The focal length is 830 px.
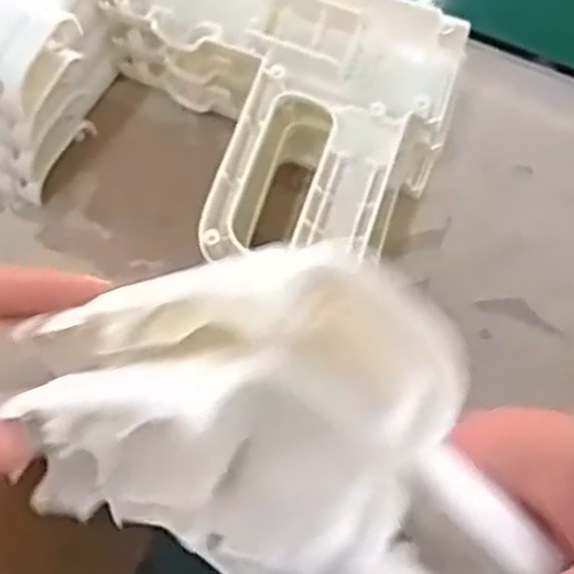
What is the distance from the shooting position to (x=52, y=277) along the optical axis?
0.31 metres

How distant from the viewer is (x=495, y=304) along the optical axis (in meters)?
0.49

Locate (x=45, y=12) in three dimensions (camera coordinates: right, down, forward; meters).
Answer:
(-0.129, -0.147, 0.429)

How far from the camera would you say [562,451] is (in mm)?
255

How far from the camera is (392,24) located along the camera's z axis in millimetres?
462

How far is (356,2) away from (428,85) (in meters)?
0.06

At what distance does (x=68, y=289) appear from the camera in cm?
31.5

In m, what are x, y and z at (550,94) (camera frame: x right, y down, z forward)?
(0.171, -0.127, 0.540)

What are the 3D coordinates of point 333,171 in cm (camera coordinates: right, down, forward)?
(2.4, -6.2, 43.8)

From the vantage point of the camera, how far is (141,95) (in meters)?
0.55

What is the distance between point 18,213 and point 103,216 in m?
0.05

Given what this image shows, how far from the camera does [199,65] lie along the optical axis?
508 mm

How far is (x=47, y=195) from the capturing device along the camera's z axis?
519 millimetres

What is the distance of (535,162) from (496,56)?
0.08 meters

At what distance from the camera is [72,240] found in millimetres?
511
